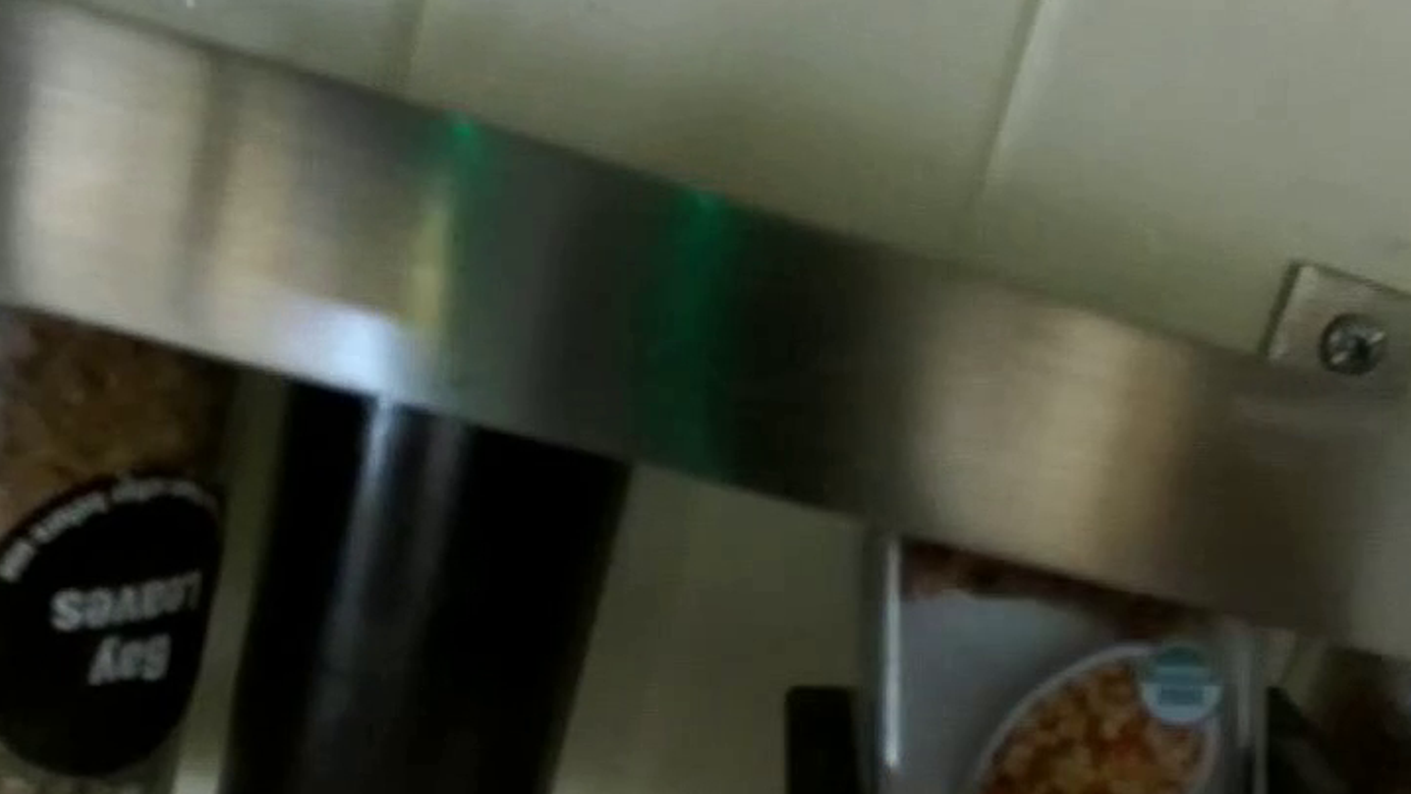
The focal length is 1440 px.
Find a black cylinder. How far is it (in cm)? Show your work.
Location: (443, 521)
Endpoints: (239, 687), (553, 766)
Apparent span = √((553 - 239)² + (766 - 687)²) = 324 px
True span ≈ 3.6 cm
Depth = focal length · true span / apparent span = 1440 · 3.6 / 324 = 16.0 cm
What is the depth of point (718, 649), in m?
0.227
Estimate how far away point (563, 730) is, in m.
0.171
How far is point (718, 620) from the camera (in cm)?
22.6
